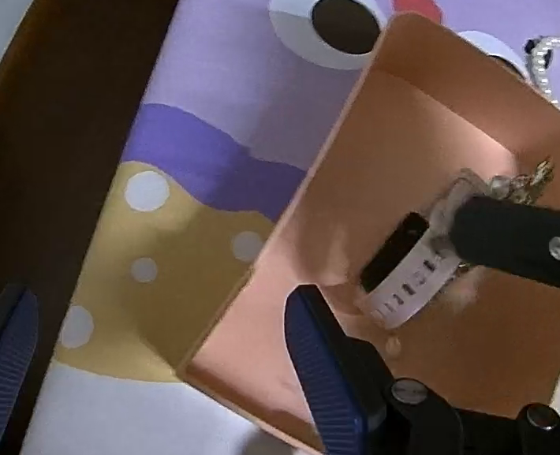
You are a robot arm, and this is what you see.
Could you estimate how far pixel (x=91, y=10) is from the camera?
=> approximately 0.935 meters
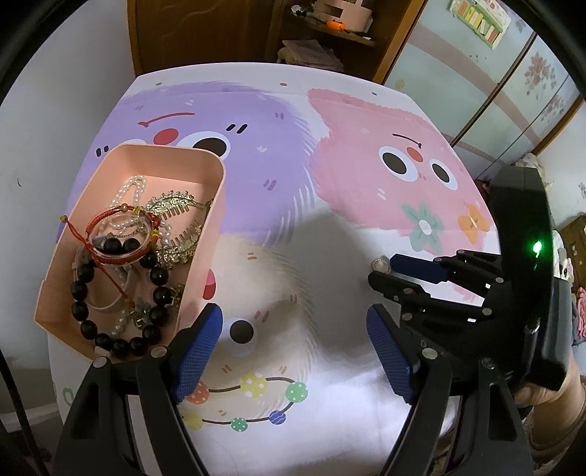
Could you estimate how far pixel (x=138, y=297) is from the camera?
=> approximately 0.143 meters
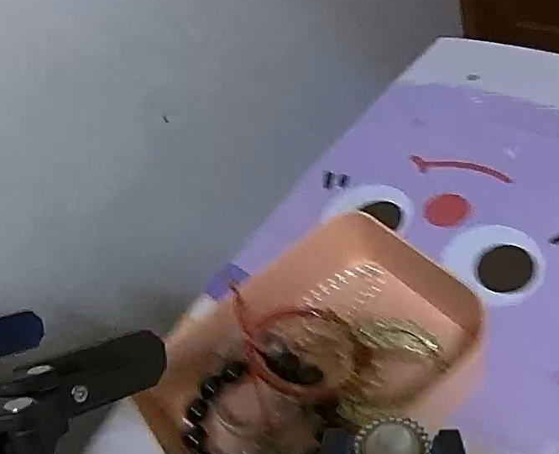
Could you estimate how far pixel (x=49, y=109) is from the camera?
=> approximately 0.697 meters
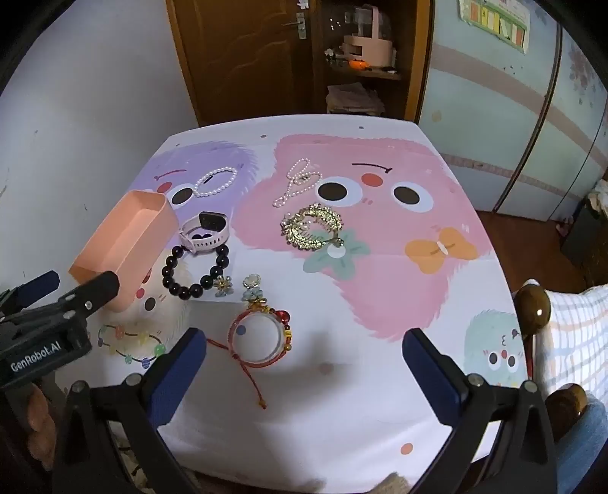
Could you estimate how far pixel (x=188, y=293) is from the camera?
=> approximately 0.233 meters
